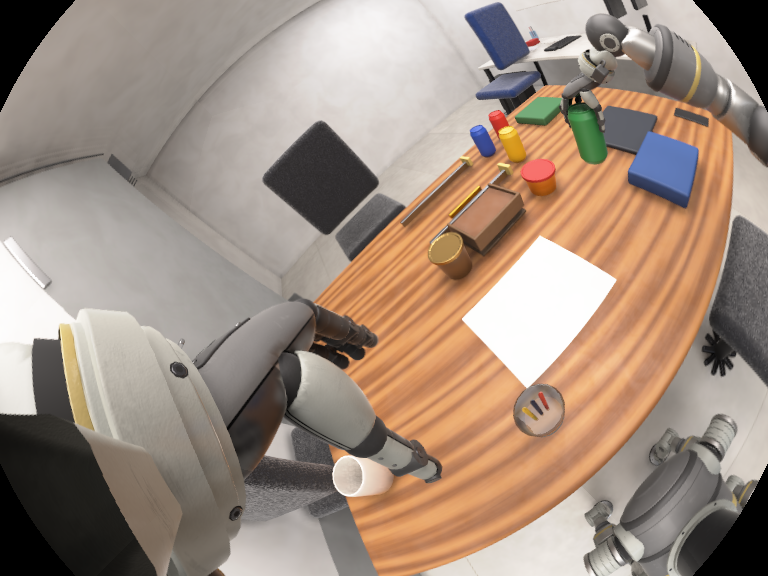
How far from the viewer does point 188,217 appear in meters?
2.545

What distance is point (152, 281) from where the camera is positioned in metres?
0.910

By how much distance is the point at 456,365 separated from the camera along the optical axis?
0.501 metres

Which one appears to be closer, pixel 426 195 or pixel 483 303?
pixel 483 303

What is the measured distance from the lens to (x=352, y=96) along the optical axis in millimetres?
2733

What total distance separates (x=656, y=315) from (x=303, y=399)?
0.546 m

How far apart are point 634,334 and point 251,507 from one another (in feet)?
2.971

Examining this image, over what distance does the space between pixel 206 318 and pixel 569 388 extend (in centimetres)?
148.9

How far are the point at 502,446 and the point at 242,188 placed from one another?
11.903 ft

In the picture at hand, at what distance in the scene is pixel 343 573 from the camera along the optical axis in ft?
1.652

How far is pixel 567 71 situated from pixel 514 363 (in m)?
3.601

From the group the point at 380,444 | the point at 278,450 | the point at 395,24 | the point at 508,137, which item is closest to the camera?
the point at 380,444

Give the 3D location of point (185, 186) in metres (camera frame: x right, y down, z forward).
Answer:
(-2.646, -1.353, 2.476)

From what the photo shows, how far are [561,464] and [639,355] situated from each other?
0.224 metres

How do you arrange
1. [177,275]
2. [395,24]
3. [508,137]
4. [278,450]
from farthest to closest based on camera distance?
[395,24] → [177,275] → [278,450] → [508,137]

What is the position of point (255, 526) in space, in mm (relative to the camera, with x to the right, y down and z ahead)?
(-425, 789, 497)

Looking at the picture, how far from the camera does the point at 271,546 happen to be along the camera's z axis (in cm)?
46.3

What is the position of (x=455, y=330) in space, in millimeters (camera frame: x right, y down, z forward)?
(160, 95, 549)

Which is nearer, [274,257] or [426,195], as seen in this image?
[426,195]

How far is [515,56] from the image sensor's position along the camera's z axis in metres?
1.220

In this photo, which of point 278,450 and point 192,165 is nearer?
point 278,450

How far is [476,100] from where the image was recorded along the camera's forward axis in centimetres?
308.2

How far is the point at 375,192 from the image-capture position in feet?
10.509
